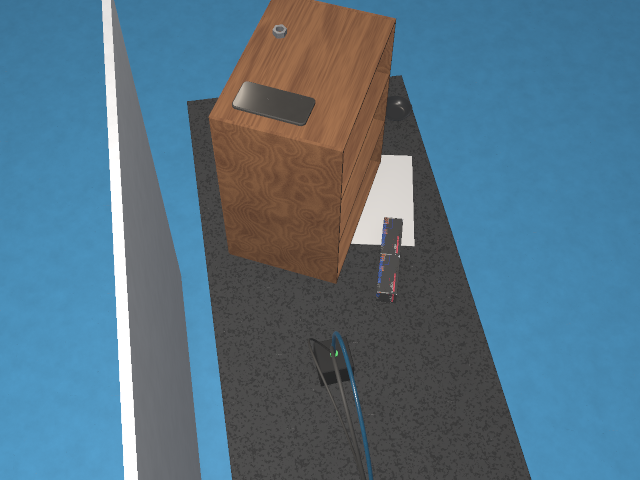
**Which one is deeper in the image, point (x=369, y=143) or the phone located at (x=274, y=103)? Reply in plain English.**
Of the phone located at (x=274, y=103) and point (x=369, y=143), the one sitting further away is point (x=369, y=143).

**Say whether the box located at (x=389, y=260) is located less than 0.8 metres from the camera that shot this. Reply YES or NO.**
NO.

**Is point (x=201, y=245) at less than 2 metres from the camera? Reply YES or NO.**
NO.

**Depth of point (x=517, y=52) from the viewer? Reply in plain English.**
Point (x=517, y=52) sits 3.62 metres from the camera.

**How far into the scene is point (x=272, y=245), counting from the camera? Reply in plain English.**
Measured from the camera, point (x=272, y=245) is 1.89 metres away.

